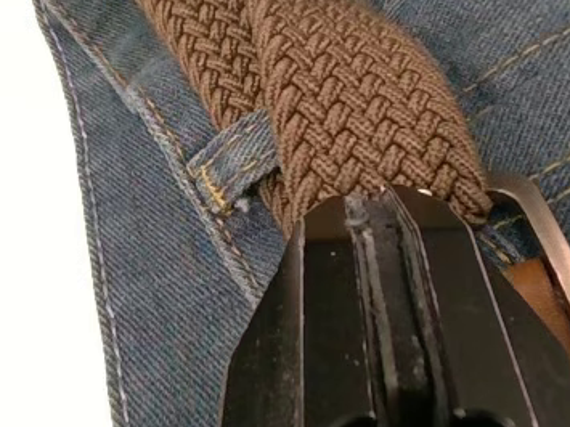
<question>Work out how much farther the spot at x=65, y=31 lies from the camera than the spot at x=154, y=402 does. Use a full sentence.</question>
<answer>The range offset of the spot at x=65, y=31 beyond the spot at x=154, y=402 is 5.5cm.</answer>
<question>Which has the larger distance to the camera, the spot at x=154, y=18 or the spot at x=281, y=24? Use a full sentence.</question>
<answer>From the camera's viewpoint, the farther of the spot at x=154, y=18 and the spot at x=281, y=24 is the spot at x=154, y=18.</answer>
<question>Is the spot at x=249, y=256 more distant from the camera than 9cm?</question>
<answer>yes</answer>
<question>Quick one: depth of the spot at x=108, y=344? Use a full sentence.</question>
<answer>The spot at x=108, y=344 is at a depth of 12.9cm.</answer>
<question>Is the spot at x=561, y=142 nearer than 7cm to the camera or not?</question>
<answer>no</answer>
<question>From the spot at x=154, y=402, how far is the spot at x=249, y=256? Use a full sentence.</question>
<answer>The spot at x=154, y=402 and the spot at x=249, y=256 are 3.1cm apart.</answer>
